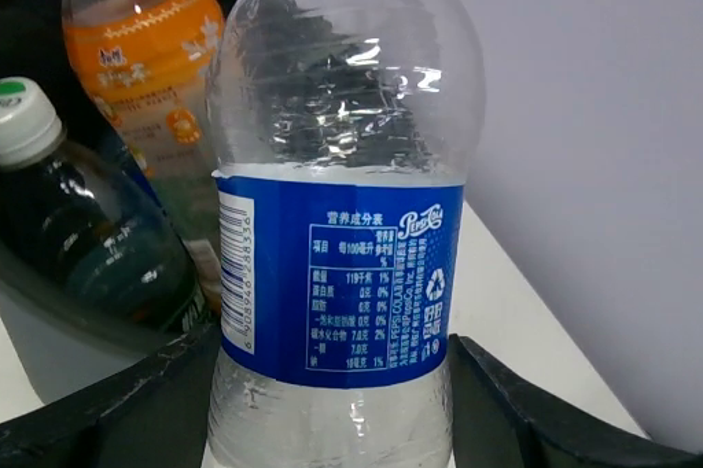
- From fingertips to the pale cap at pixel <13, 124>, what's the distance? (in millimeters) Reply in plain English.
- Straight-line range from the fingertips to the pale cap at pixel <13, 124>: 141mm.
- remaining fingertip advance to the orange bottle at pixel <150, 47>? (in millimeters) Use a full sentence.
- The axial distance from the jaws to the orange bottle at pixel <150, 47> is 111mm.
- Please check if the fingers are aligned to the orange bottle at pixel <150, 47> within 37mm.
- no
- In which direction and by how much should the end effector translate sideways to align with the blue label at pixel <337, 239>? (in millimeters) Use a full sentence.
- Seen from the wrist camera, the blue label at pixel <337, 239> is offset from the fingertips by 3mm right.
